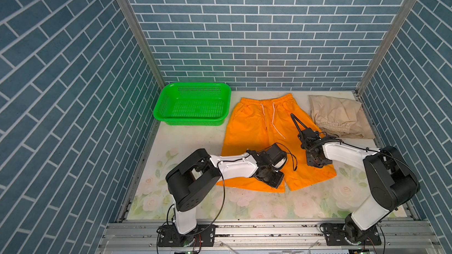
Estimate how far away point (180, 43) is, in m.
1.041
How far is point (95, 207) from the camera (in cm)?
71.7
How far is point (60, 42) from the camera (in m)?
0.592
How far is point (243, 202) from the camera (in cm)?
83.8
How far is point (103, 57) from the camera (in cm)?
76.0
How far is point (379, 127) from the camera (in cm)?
108.9
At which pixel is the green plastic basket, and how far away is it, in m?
(182, 104), 1.182 m
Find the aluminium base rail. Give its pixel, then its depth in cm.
(128, 246), 75.3 cm
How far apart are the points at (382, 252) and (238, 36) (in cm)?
104.5
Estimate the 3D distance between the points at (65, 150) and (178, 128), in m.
0.500
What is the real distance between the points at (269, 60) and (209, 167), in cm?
76.0
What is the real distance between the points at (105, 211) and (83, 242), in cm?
11.3
